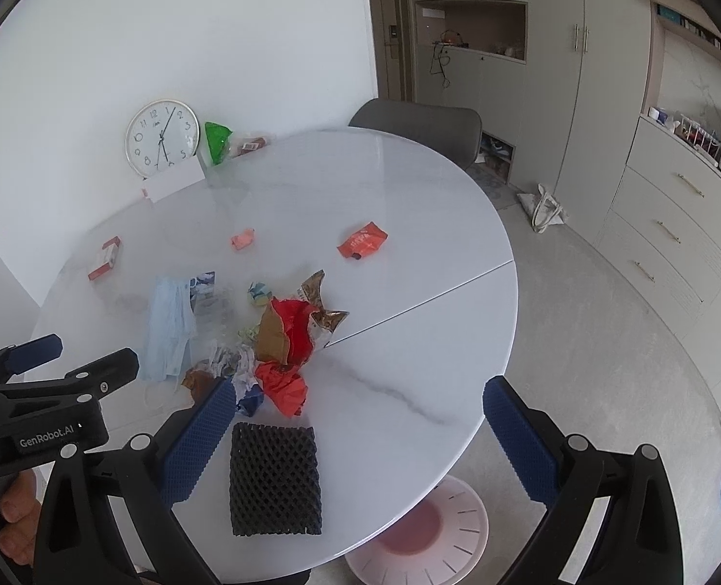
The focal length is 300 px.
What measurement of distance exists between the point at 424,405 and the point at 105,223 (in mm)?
1084

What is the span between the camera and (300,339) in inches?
13.39

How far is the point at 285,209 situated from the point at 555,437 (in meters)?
0.605

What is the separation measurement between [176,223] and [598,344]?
170.6 centimetres

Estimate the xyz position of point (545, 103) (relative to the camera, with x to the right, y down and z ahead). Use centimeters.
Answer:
(111.8, -114.2, 127.8)

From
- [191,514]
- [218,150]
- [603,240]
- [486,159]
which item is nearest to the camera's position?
[191,514]

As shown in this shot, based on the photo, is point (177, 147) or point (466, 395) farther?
point (177, 147)

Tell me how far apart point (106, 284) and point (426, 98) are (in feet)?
8.971

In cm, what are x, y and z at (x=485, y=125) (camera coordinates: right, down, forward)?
(92.9, -124.9, 184.1)

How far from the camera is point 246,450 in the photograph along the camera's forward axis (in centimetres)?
27.7

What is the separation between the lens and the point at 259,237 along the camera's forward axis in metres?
0.543

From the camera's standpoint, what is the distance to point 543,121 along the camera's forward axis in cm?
137.1

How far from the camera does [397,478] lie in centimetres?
26.7

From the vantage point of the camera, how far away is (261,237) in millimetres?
539

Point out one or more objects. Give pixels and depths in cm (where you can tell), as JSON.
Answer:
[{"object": "pink bin lid", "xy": [420, 533], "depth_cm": 50.3}, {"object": "net", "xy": [274, 480]}]

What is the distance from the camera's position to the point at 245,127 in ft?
2.665

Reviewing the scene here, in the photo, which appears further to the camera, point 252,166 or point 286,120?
point 286,120

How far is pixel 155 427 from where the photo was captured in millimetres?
309
